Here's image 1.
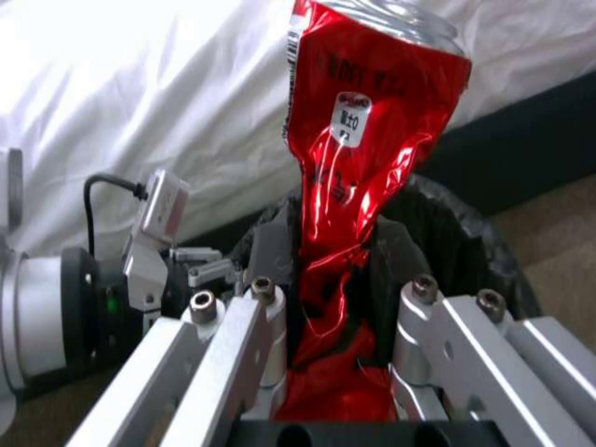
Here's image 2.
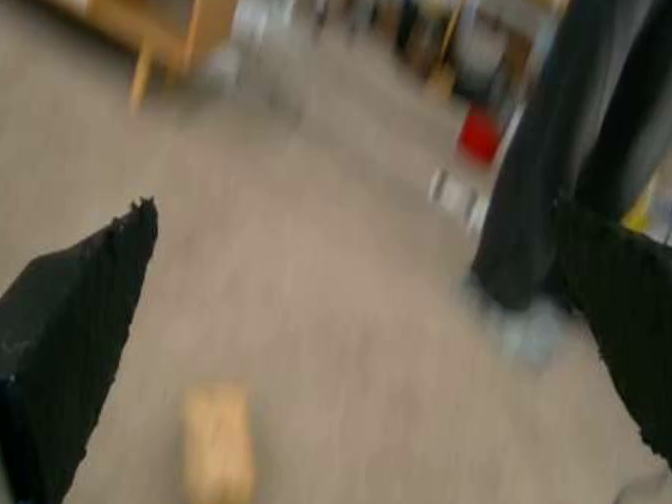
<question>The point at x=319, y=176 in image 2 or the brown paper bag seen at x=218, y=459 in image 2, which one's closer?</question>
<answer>The brown paper bag seen at x=218, y=459 in image 2.</answer>
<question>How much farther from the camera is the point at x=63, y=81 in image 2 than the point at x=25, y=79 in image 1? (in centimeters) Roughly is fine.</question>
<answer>98 cm.</answer>
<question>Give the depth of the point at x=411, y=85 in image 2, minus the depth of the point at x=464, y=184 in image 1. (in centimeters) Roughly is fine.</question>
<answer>267 cm.</answer>
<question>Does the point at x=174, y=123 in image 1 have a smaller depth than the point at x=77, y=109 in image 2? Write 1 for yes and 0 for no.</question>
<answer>1</answer>
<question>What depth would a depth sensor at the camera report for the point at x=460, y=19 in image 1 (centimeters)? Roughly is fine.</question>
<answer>30 cm.</answer>
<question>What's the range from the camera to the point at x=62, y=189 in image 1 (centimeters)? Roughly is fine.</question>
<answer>31 cm.</answer>
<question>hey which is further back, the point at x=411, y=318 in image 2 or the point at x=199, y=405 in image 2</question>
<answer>The point at x=411, y=318 in image 2.</answer>
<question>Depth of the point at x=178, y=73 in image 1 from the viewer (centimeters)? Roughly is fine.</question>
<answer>28 cm.</answer>
